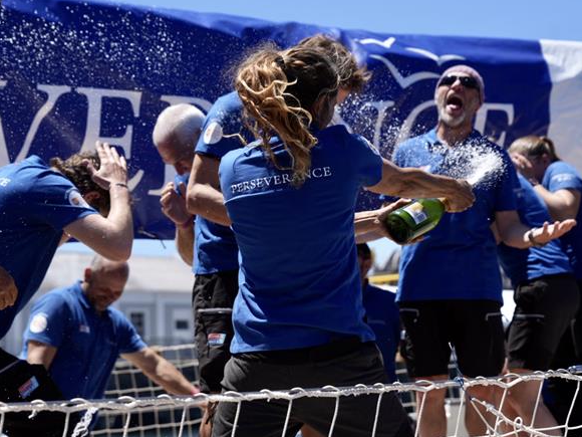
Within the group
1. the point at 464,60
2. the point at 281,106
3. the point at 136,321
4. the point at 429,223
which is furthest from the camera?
the point at 136,321

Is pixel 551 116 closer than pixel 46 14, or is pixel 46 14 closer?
pixel 46 14

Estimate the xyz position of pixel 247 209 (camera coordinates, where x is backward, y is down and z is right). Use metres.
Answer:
(-2.73, -0.02, -0.12)

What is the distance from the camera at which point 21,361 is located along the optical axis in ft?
12.5

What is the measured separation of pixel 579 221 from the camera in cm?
555

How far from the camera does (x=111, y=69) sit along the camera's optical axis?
5374mm

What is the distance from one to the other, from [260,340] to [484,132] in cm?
417

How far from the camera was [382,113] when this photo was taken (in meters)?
6.08

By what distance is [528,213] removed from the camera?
511 centimetres

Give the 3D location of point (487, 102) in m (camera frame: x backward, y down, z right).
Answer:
(-6.49, -0.74, 1.26)

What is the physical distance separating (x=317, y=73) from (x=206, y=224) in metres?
1.33

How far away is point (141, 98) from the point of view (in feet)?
18.0

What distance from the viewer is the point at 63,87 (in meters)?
5.27

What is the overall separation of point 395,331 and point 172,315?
42.6 meters

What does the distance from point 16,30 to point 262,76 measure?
2855mm

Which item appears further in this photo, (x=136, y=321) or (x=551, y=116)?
(x=136, y=321)

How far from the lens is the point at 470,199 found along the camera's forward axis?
3.32 metres

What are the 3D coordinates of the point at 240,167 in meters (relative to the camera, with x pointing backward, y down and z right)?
(-2.76, -0.14, -0.14)

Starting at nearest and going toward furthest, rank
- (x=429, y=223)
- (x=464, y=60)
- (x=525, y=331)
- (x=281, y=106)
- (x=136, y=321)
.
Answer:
(x=281, y=106), (x=429, y=223), (x=525, y=331), (x=464, y=60), (x=136, y=321)

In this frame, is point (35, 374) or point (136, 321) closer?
point (35, 374)

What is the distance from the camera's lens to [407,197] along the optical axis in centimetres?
310

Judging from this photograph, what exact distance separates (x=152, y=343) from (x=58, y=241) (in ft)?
109

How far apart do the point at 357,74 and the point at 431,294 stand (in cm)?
137
